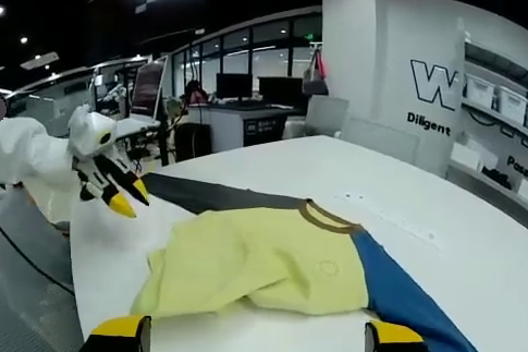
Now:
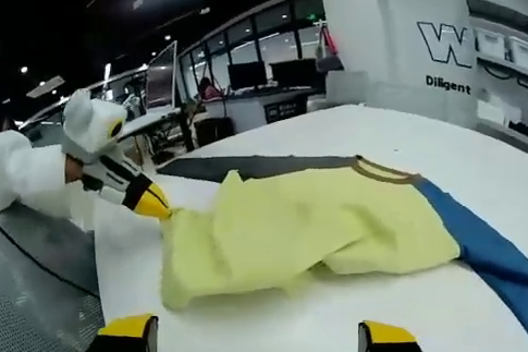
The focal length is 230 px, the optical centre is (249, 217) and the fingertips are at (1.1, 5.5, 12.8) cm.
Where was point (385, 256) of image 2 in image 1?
[299, 299]
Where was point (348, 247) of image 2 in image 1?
[272, 287]
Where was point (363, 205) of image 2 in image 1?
[290, 252]
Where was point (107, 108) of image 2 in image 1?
[99, 123]
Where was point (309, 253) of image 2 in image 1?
[237, 287]
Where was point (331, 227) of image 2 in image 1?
[261, 267]
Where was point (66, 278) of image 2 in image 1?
[34, 263]
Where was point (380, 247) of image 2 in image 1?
[297, 291]
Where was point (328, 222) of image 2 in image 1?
[259, 263]
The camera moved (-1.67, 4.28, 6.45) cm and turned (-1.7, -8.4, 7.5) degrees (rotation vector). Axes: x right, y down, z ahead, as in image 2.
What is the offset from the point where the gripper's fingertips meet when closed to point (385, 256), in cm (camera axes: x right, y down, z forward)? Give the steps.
Match in image 1: (299, 299)
Lens distortion: too large to triangulate
Depth ~ 18.0 cm
Right of the camera ~ 12.4 cm
Down from the camera ~ 3.6 cm
From the fingertips = (right, down, depth) - fingertips = (12.4, 3.6, 18.0) - (1.1, 5.5, 12.8) = (11.3, -1.9, 5.2) cm
Between the fingers? no
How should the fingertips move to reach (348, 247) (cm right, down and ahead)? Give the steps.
Match in image 1: (272, 287)
Lens distortion: too large to triangulate
Depth ~ 19.9 cm
Right of the camera ~ 9.3 cm
Down from the camera ~ 2.9 cm
From the fingertips = (right, down, depth) - fingertips = (9.3, 2.9, 19.9) - (1.1, 5.5, 12.8) = (8.2, -2.6, 7.1) cm
Between the fingers? no
